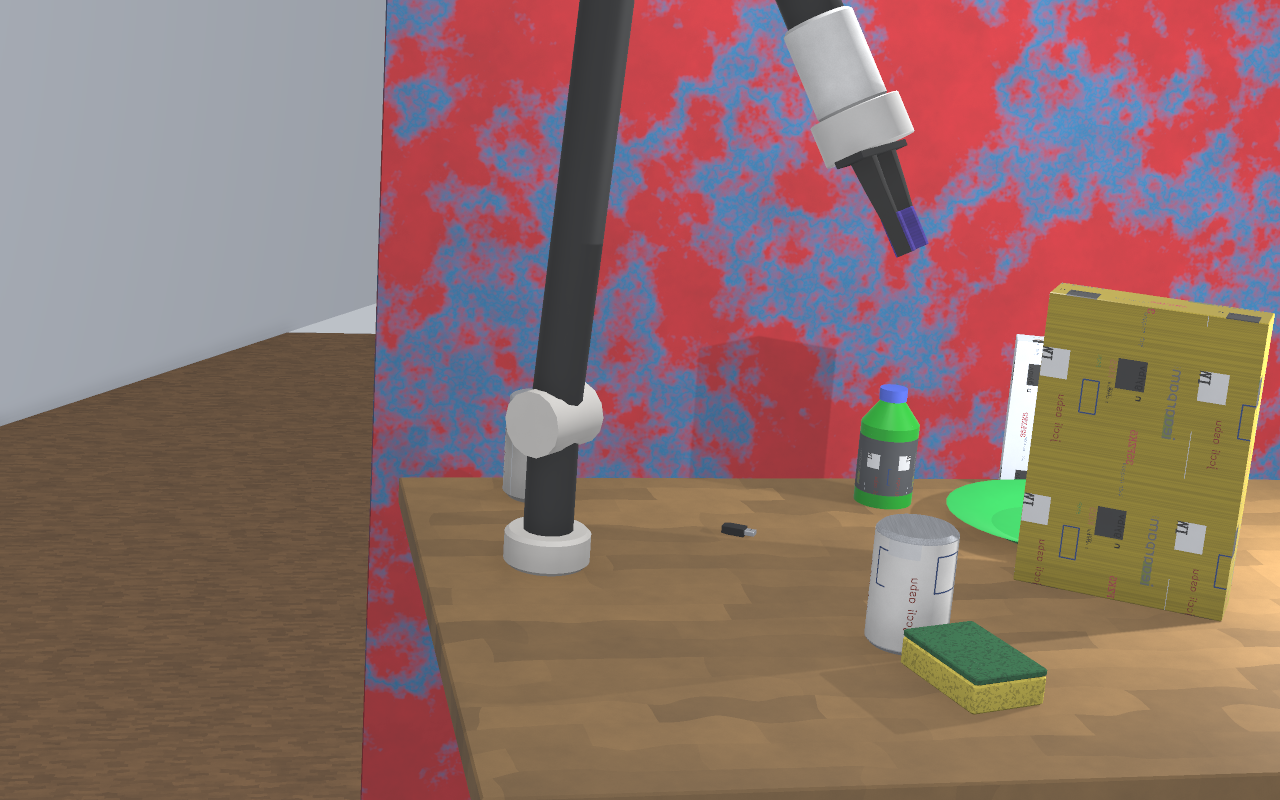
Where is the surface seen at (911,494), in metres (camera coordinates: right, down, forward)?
(0.297, 0.103, 2.108)

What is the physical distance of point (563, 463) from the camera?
181.4cm

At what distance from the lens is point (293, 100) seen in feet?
20.08

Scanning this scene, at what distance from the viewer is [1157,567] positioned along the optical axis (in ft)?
6.05

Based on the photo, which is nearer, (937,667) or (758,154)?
(937,667)

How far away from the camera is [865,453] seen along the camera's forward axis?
2.09 meters

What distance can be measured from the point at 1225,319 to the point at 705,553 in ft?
1.78

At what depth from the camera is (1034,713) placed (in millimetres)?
1599

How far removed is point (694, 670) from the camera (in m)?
1.64

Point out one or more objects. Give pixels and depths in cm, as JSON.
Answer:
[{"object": "box", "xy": [1142, 448], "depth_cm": 182.5}, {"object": "can", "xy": [910, 577], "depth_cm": 167.6}]

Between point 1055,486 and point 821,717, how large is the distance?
1.419 ft

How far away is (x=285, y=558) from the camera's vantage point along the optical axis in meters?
4.34

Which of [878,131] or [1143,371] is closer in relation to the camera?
[878,131]

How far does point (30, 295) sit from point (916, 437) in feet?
11.93

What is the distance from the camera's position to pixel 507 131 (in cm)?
225.9

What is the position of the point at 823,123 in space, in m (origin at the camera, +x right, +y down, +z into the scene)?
(0.147, -0.221, 1.542)

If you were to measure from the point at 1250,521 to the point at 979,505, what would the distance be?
12.27 inches

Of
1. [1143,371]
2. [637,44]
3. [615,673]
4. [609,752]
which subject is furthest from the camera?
[637,44]
